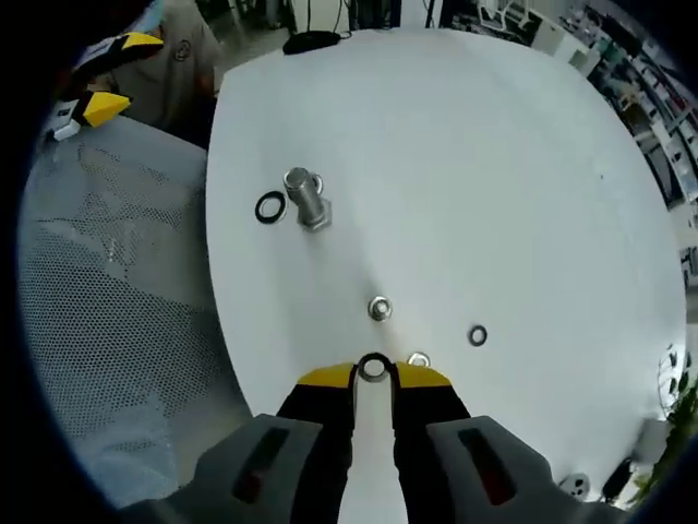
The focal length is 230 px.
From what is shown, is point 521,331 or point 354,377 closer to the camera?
point 354,377

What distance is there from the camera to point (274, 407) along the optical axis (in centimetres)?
17.5

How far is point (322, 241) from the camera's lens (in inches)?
8.13

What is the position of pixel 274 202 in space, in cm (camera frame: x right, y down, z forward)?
(-9.0, -6.2, 21.8)

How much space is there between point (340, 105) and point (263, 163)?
124 mm

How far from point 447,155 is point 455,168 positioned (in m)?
0.019

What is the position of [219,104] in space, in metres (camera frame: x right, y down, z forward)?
(-0.252, -0.280, 0.275)

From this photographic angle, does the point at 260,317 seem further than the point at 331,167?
No

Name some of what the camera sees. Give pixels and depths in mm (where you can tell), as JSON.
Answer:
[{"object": "large bolt", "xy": [305, 197], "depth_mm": 159}, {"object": "wide white table", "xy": [524, 164], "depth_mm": 220}, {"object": "dark-rimmed washer", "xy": [373, 368]}, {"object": "small threaded stud", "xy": [380, 309], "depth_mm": 191}]

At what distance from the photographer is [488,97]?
0.818ft

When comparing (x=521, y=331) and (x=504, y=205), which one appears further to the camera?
(x=504, y=205)

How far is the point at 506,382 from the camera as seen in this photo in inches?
6.68

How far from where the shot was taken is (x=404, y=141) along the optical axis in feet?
0.749

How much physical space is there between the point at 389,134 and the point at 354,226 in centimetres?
12.0

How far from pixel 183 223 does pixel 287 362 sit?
21.1cm

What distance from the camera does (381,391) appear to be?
17.6cm

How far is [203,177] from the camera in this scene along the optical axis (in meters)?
0.250

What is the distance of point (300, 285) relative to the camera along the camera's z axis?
19.9 centimetres
